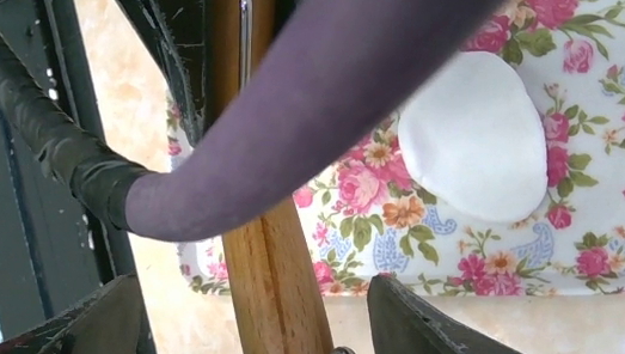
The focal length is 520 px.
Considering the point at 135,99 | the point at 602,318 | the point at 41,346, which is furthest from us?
the point at 135,99

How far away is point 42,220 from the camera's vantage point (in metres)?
0.415

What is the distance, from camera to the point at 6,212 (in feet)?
1.385

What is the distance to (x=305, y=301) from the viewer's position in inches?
5.46

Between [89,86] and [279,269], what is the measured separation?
33.6 cm

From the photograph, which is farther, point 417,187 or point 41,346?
point 417,187

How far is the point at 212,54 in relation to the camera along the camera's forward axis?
16.5 centimetres

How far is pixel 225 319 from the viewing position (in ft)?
1.207

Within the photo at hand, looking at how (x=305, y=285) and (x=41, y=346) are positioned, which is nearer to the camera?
(x=41, y=346)

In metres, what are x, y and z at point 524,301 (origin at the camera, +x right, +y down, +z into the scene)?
(0.126, 0.075, 0.315)

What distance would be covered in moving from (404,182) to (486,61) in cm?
8.4

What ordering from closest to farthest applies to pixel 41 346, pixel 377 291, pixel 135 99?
pixel 41 346 < pixel 377 291 < pixel 135 99

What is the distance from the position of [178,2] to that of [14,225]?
36.5 cm

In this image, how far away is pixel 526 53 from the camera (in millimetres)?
318

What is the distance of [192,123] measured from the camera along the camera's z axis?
0.182m

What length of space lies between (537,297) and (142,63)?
0.318 m

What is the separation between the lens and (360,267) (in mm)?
340

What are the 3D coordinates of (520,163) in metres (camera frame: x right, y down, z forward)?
(0.115, -0.007, 0.301)

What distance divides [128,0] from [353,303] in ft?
0.783

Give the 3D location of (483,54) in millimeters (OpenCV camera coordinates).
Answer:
(98, -70, 315)

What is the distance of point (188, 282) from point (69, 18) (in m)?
0.240

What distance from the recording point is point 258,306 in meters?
0.137

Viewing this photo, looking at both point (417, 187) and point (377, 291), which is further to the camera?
point (417, 187)
